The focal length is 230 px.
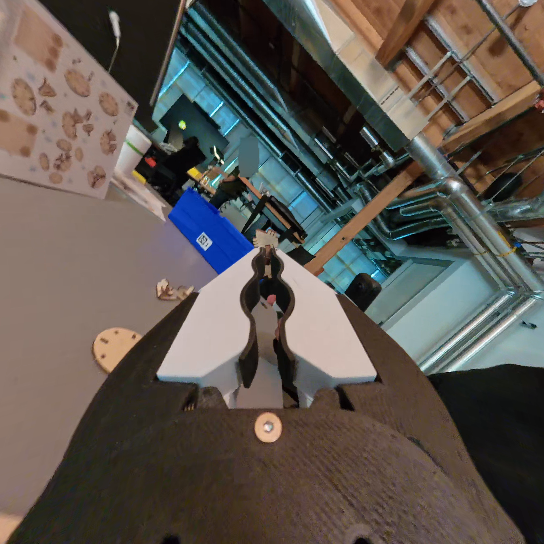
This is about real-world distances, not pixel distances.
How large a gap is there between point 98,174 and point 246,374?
439 millimetres

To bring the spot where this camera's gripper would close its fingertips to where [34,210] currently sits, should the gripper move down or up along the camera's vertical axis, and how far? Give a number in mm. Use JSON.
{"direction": "up", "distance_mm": 52}

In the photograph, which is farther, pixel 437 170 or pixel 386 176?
pixel 386 176

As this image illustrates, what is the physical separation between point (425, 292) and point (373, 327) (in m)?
3.457

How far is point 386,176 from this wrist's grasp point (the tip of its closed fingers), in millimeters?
4492

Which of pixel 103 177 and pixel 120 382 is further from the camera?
pixel 103 177

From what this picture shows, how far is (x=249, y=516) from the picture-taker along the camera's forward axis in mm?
39

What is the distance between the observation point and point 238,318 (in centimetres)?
8.3

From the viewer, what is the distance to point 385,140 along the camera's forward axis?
2630 mm

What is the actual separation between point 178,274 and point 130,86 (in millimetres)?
314

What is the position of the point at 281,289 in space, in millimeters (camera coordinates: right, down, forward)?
(4, 8, 105)

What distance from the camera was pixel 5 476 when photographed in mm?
102

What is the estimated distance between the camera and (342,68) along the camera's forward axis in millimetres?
2328

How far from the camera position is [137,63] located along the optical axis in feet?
1.201

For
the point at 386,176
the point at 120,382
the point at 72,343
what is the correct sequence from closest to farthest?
the point at 120,382, the point at 72,343, the point at 386,176

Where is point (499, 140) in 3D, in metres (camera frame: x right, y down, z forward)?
(2.526, -1.465, 2.536)

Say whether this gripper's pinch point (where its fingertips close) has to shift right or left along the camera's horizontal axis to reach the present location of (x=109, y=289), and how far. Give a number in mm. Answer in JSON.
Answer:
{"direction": "left", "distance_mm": 173}

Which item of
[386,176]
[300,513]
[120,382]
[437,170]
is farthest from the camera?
[386,176]

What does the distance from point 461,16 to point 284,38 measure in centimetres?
252.6

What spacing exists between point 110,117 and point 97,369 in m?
0.366

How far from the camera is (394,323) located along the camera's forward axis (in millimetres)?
2957

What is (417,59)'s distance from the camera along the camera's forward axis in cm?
250.0

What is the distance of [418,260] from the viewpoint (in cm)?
379.6

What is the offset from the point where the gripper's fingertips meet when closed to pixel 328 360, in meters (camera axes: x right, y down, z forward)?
(0.017, 0.041, -0.084)

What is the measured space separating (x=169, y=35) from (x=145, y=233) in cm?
35.5

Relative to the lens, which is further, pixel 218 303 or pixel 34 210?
pixel 34 210

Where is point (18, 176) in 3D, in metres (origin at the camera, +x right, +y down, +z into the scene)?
(-0.287, -0.109, 0.259)
